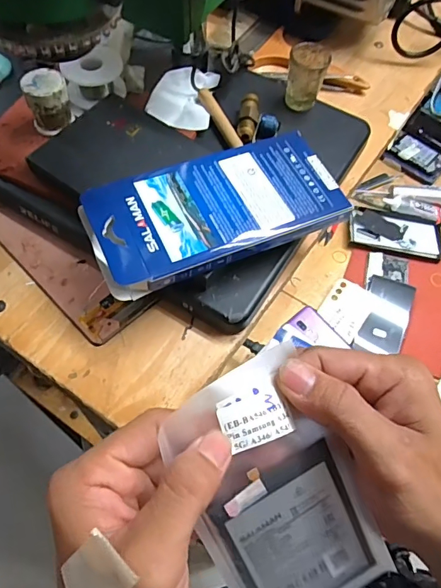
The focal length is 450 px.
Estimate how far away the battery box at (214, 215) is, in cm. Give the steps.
Opposite edges: (94, 256), (326, 168)
Real span ≈ 18.0 cm
Apparent span = √((326 - 94)² + (256 - 168)²) = 248 px
Depth = focal length · real span / apparent span = 450 · 18.0 / 248 = 32.7 cm
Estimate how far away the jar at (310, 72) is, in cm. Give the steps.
Opposite edges: (312, 42), (303, 112)
Real span ≈ 6.6 cm
Apparent span = √((312 - 303)² + (112 - 42)²) = 71 px
Depth = focal length · real span / apparent span = 450 · 6.6 / 71 = 41.8 cm
